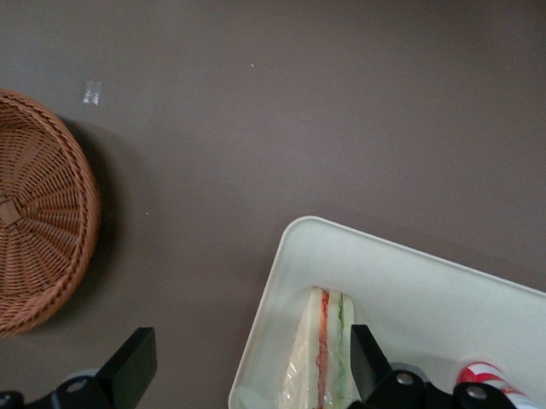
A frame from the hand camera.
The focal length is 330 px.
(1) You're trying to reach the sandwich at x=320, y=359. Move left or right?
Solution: Right!
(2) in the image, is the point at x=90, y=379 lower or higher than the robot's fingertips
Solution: Lower
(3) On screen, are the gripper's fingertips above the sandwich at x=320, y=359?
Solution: Yes
